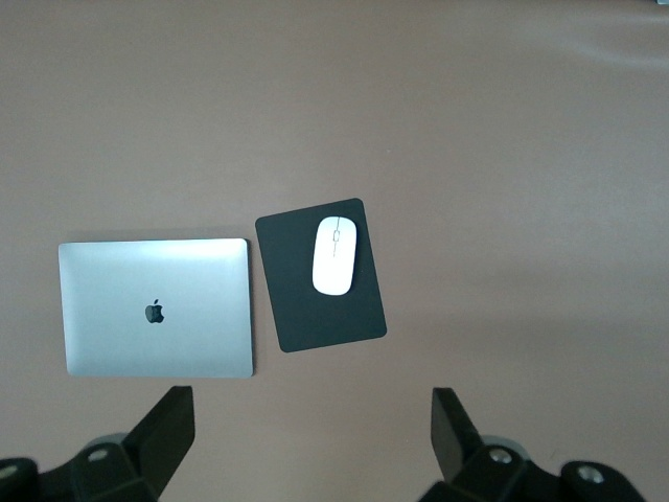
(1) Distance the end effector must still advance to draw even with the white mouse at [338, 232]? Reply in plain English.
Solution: The white mouse at [338, 232] is 42.4 cm ahead.
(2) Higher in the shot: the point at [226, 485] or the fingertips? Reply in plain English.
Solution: In the shot, the fingertips appear higher than the point at [226, 485].
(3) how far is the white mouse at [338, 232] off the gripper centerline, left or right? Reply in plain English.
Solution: I'd say 1.0 cm to the right.
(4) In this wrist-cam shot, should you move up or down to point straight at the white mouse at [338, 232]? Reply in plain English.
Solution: Up, in the camera frame.
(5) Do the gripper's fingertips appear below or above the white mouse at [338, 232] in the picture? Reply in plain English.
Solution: In the picture, the gripper's fingertips are below the white mouse at [338, 232].
